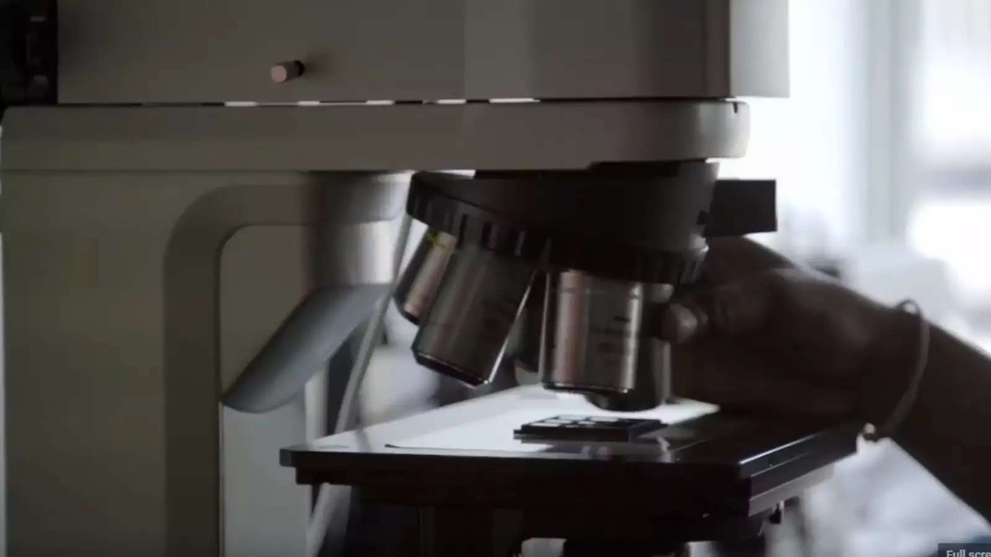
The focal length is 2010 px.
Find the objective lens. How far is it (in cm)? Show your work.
Location: (473, 315)
Edge pixels: (445, 374), (500, 257)
Apparent size = √((500 - 445)² + (374 - 257)²) = 129 px
Actual size ≈ 4.2 cm
Distance = focal length × actual size / apparent size = 2010 × 4.2 / 129 = 65.4 cm
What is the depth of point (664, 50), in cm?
63.0
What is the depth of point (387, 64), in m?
0.664
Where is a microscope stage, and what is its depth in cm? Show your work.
Location: (571, 466)
Edge pixels: (282, 458), (848, 454)
Apparent size = √((848 - 282)² + (458 - 454)²) = 566 px
Actual size ≈ 18.8 cm
Distance = focal length × actual size / apparent size = 2010 × 18.8 / 566 = 66.8 cm
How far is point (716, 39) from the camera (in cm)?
63.1
